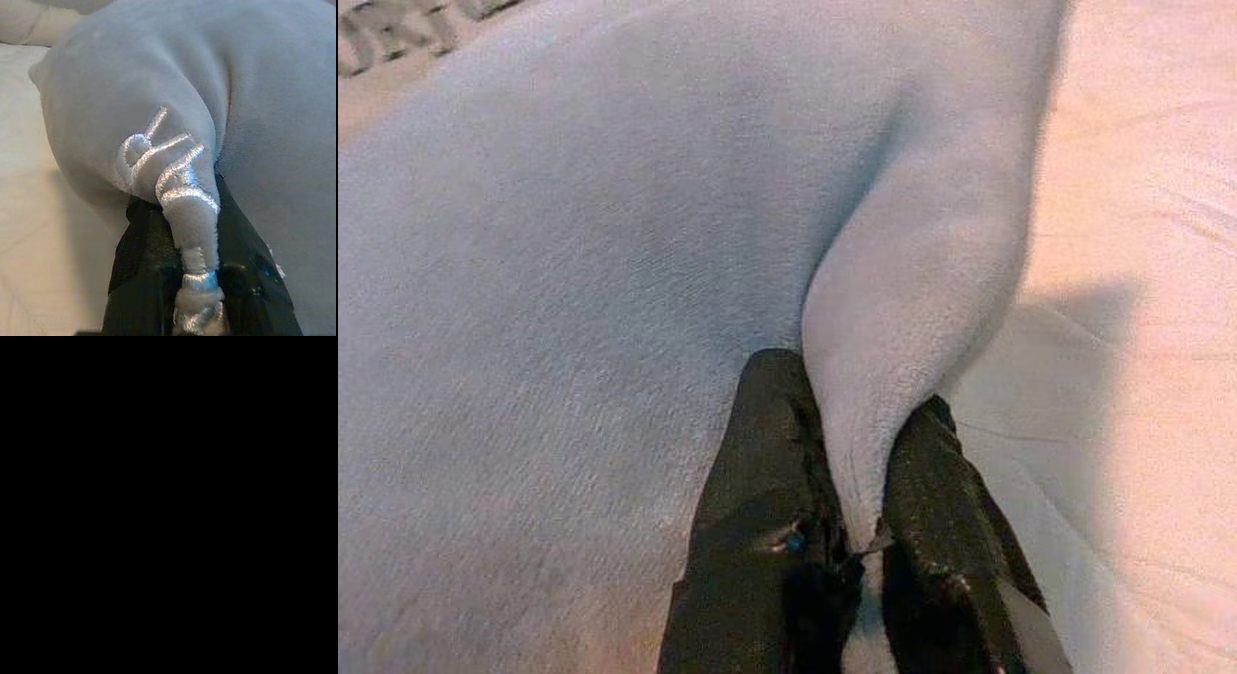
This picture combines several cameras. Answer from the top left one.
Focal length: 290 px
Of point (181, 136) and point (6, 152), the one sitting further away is point (6, 152).
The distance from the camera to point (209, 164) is 7.1cm.
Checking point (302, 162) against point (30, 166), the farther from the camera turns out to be point (30, 166).
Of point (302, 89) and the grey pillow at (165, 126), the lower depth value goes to the grey pillow at (165, 126).
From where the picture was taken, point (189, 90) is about 9.5cm away.
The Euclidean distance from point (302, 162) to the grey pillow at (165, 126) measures 5.7cm.
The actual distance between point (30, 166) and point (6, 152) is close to 5.7cm.
